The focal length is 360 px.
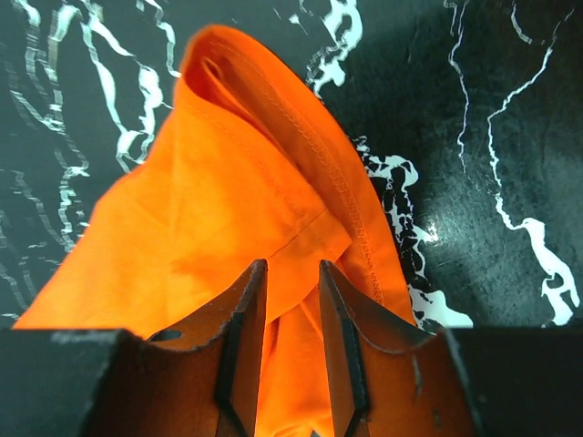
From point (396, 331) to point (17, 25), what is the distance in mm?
263

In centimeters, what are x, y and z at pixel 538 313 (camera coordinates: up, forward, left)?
(-4.2, 16.1, -11.2)

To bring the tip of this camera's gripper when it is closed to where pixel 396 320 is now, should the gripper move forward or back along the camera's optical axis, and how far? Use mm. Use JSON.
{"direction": "back", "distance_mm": 64}

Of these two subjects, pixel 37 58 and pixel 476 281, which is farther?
pixel 37 58

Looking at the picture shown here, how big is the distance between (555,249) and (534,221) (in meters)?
0.015

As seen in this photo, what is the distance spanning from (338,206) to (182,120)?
82mm

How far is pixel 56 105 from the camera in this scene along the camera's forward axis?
210mm

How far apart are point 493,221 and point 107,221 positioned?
0.195 m

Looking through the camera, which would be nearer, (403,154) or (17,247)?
(403,154)

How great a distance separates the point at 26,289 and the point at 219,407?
0.262m

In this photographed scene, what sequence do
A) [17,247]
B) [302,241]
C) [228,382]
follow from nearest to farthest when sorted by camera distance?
1. [228,382]
2. [302,241]
3. [17,247]

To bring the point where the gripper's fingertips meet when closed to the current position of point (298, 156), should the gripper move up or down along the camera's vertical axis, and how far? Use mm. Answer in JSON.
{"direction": "up", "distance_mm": 50}

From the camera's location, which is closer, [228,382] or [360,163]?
[228,382]

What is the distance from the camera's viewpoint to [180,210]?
174 mm

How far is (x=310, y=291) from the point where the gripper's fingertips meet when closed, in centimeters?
2.1

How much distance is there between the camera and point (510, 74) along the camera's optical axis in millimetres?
144

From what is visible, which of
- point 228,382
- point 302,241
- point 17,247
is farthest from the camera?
point 17,247

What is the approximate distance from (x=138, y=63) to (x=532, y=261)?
21.9 centimetres

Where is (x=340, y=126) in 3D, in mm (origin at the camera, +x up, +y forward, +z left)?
(45, 168, -21)

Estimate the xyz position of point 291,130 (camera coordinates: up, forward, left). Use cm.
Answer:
(4.2, 16.4, 0.1)

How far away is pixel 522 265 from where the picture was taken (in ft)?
0.521

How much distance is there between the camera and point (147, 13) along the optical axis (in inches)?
7.16

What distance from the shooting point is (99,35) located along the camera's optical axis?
192 millimetres

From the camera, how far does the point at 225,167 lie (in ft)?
0.531

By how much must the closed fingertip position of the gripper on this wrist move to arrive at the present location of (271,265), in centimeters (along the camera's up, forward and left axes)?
(0.0, 1.2, 0.9)

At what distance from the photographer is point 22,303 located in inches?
10.14

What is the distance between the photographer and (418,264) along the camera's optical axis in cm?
17.2
